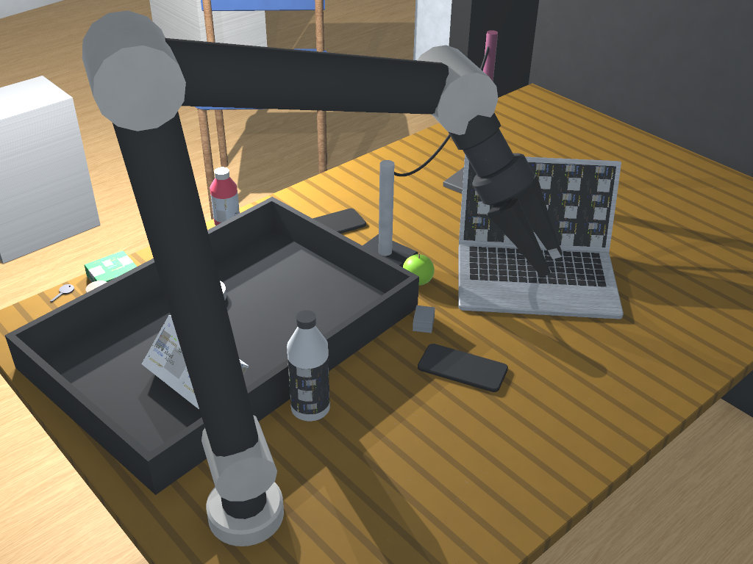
**Question:** What's the range from the camera to the surface at (130,194)?
**Answer:** 3.17 m

**Question:** Seen from the camera, which is farther off, the surface at (40,38) or the key at pixel (64,291)?
**Answer:** the surface at (40,38)

**Question:** Between the laptop at pixel (578,234) and the phone at pixel (463,367), which is further from where the shot was taken?
**Answer:** the laptop

**Question:** How far is the bottle at pixel (223,196) from me, looking through this camera?
**Answer:** 1.80 m

**Question:** What's nearer the camera in this picture, the surface at (158,49) or the surface at (51,363)?
**Answer:** the surface at (158,49)

**Question:** I want the one farther from the camera, the surface at (538,149) or the surface at (99,350).
**Answer:** the surface at (538,149)

**Question:** Give the depth of the surface at (137,273) relative to the camera.
**Answer:** 1.60 m

